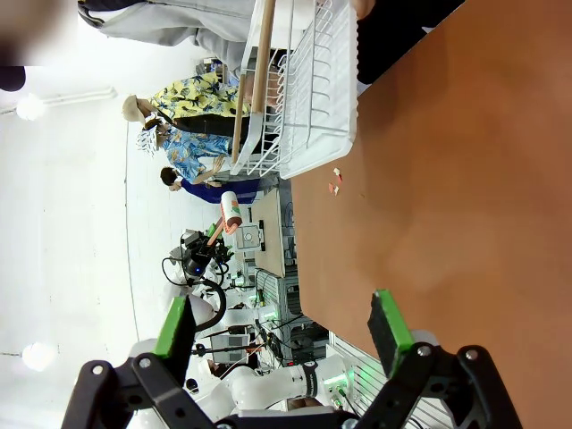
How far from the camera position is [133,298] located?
10.191 feet

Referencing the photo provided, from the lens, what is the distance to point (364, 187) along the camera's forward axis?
71.7 centimetres

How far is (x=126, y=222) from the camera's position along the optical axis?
3153 millimetres

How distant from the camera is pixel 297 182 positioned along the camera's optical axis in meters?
1.221

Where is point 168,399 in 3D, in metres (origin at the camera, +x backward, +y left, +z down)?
(-0.084, 0.036, 0.055)

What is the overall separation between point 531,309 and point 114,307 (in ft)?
11.659

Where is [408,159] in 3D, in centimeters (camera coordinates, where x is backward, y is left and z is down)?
(-54.6, -22.0, -11.0)

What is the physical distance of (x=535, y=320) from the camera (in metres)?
0.294

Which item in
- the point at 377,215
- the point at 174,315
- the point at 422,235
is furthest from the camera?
the point at 377,215

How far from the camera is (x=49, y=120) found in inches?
116.12

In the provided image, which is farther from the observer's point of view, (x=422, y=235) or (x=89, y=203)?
(x=89, y=203)

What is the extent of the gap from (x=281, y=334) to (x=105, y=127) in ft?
9.518

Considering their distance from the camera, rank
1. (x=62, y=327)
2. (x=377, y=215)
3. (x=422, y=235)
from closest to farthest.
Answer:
(x=422, y=235), (x=377, y=215), (x=62, y=327)

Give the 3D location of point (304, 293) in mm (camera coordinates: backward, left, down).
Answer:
(-1185, -66, 271)

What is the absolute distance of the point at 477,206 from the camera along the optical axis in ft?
1.299

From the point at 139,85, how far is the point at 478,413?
398.3 centimetres

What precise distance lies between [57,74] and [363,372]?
156.20 inches

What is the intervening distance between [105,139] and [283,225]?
2413 mm

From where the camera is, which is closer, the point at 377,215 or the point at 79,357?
the point at 377,215

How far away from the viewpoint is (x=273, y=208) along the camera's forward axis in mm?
2291

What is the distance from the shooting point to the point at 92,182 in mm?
3069

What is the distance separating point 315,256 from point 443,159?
647 mm

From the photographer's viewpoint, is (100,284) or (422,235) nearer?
(422,235)
